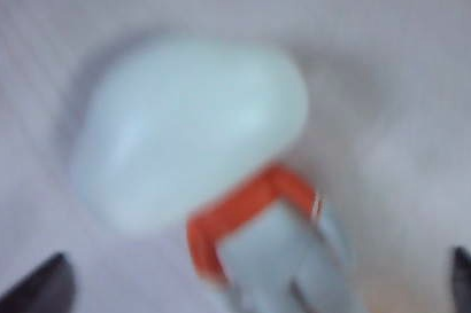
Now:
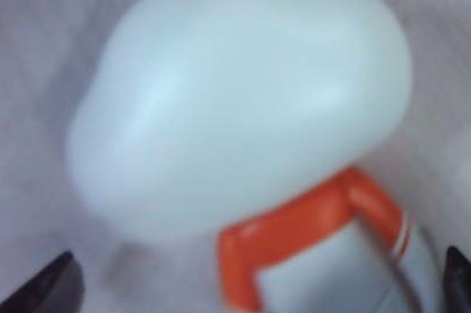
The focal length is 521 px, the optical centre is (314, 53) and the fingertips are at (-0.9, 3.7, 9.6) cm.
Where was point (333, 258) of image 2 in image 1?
[267, 226]
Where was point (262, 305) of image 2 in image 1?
[221, 266]
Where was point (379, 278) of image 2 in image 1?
[300, 237]
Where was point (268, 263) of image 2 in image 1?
[222, 233]
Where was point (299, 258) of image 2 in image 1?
[243, 229]
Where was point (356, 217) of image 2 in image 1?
[281, 197]
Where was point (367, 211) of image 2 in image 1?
[288, 193]
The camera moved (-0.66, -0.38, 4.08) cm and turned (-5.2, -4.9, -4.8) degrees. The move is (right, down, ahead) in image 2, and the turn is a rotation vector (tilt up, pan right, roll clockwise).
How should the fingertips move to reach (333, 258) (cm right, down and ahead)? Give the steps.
Same point in image 1: (267, 226)
Lens distortion: small
With the camera's turn undone = (267, 226) rotated by (5.2, 4.9, 4.8) degrees = (300, 172)
Shift in y = 172 − 258 = -86 px
Pixels from centre = 172 − 53 = 119 px
Depth = (focal length × move down − pixels from centre × move ahead) / shift = (521 × (-0.38) − 119 × 4.08) / (-86) = (-197.98 − 485.52) / (-86) = -683.5 / (-86) = 7.9 cm
Right of the camera = (x − centre x) × depth / focal length = (333 − 314) × 7.9 / 521 = 0.3 cm
Down from the camera = (y − centre y) × depth / focal length = (258 − 53) × 7.9 / 521 = 3.1 cm
Offset = (right, down, depth) − fingertips = (0.3, 3.1, 7.9) − (-0.9, 3.7, 9.6) = (1.2, -0.6, -1.7) cm
Between the fingers? maybe
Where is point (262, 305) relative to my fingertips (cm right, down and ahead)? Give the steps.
Same point in image 1: (221, 266)
Lens distortion: small
With the camera's turn undone = (221, 266) rotated by (5.2, 4.9, 4.8) degrees = (254, 204)
Shift in y = 204 − 305 = -101 px
Pixels from centre = 204 − 53 = 151 px
Depth = (focal length × move down − pixels from centre × move ahead) / shift = (521 × (-0.38) − 151 × 4.08) / (-101) = (-197.98 − 616.08) / (-101) = -814.06 / (-101) = 8.1 cm
Right of the camera = (x − centre x) × depth / focal length = (262 − 314) × 8.1 / 521 = -0.8 cm
Down from the camera = (y − centre y) × depth / focal length = (305 − 53) × 8.1 / 521 = 3.9 cm
Offset = (right, down, depth) − fingertips = (-0.8, 3.9, 8.1) − (-0.9, 3.7, 9.6) = (0.1, 0.2, -1.5) cm
Between the fingers? yes
